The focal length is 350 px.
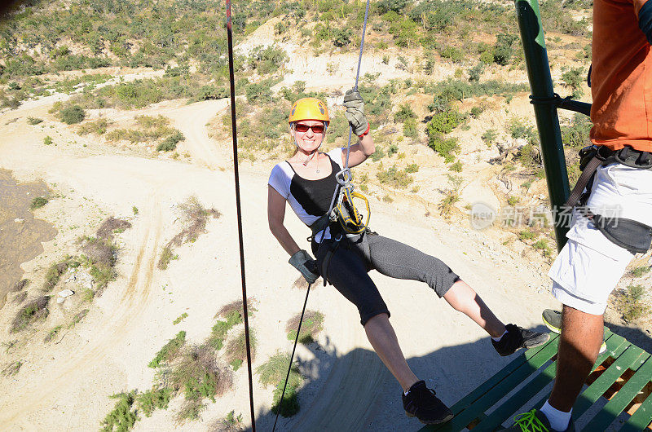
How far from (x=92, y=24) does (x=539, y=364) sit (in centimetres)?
4621

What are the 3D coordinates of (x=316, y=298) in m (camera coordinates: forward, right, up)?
(9.77, -0.26, -2.32)

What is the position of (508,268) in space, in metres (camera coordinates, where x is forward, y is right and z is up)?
(10.05, 5.24, -1.51)

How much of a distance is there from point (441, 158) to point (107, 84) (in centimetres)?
2642

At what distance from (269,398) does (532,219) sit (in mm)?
9423

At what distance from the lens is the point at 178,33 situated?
36.0 m

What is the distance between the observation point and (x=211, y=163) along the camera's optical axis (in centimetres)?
1694

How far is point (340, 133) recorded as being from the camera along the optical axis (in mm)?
17094

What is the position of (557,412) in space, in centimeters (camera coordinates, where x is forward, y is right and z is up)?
(214, 142, -120)

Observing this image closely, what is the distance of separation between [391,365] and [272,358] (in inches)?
248

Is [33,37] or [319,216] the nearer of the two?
[319,216]

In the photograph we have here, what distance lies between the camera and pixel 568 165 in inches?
472

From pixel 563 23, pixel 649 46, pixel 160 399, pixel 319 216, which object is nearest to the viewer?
pixel 649 46

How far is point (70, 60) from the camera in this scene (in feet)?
100

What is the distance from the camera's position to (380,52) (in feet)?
73.2

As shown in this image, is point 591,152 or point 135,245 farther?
point 135,245

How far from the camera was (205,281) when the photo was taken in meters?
10.7

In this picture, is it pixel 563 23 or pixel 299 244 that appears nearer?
pixel 299 244

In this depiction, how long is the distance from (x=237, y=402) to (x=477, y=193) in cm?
1010

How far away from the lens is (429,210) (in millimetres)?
12594

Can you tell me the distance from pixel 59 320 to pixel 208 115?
49.6 feet

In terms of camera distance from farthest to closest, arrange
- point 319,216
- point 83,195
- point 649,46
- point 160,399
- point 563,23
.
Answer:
point 563,23 > point 83,195 > point 160,399 > point 319,216 > point 649,46

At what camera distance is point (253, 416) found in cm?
303
